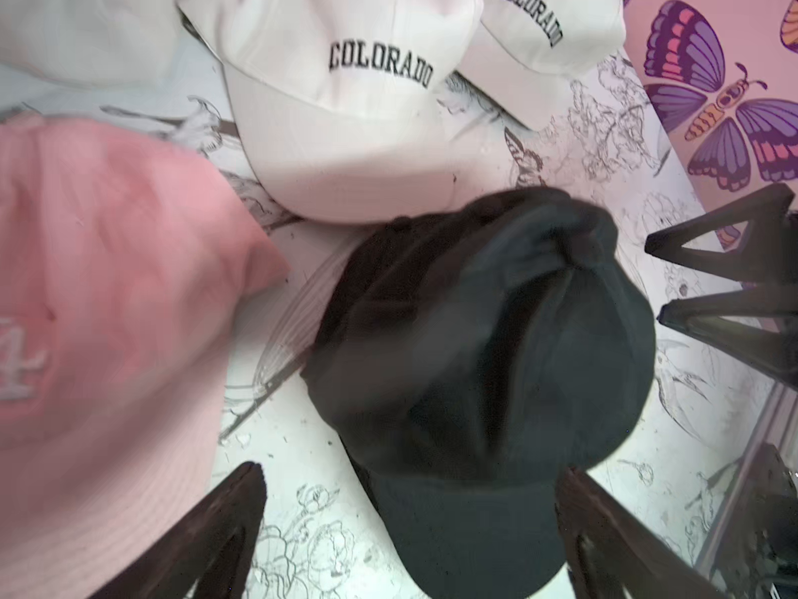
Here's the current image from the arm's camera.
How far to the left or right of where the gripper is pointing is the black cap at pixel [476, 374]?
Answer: 2.5 centimetres right.
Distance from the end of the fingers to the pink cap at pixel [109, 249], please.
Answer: About 16.1 centimetres.
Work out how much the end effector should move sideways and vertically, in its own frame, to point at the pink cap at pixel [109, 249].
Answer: 13.5 centimetres left and 3.6 centimetres up.
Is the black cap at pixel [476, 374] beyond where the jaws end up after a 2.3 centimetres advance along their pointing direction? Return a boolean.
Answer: True
